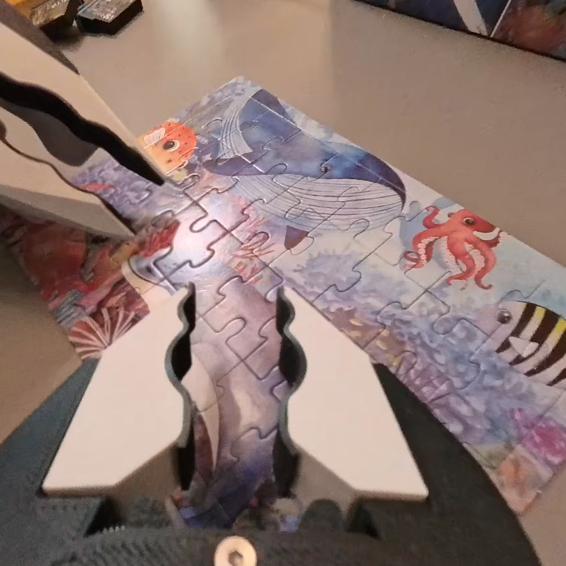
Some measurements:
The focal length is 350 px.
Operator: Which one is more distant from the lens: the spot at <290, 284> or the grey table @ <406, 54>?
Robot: the grey table @ <406, 54>
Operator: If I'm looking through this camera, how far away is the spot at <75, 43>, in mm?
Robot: around 332 mm
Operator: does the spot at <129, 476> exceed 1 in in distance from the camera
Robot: yes
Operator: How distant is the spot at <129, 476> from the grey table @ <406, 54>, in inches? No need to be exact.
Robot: around 14 in
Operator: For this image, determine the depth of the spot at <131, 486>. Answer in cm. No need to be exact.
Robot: around 6 cm
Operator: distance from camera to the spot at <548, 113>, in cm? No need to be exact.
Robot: around 26 cm
